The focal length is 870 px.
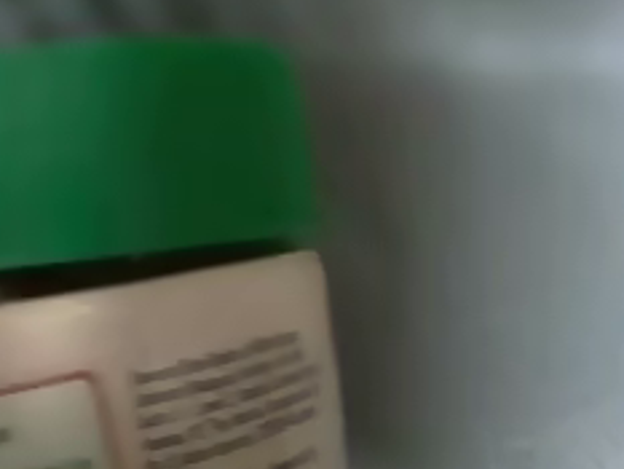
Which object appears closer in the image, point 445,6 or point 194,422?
point 194,422

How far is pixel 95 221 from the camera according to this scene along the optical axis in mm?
88

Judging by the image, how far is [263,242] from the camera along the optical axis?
102mm

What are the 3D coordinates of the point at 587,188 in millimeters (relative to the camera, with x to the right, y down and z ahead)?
(43, -7, 155)

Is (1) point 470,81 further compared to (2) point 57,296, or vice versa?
(1) point 470,81

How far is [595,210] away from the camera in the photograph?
155 mm

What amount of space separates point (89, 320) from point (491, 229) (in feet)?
0.283

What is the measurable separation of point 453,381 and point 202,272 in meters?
0.074

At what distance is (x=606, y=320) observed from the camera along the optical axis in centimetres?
15.6

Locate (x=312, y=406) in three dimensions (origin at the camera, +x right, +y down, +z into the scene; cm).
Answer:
(0.0, 1.9, 10.2)

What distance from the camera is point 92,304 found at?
0.281ft

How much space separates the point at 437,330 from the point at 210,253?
6.8 centimetres

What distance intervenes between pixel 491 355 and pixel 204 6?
0.246 feet

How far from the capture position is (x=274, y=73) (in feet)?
0.357

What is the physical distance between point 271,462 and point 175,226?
27mm

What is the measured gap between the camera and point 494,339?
6.11 inches

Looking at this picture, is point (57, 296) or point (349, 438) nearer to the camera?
point (57, 296)

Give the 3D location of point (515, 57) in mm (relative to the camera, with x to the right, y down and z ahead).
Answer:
(32, -29, 151)

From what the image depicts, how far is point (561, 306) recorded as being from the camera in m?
0.156

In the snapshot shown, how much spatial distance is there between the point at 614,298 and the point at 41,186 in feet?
0.342

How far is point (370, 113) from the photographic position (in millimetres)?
151
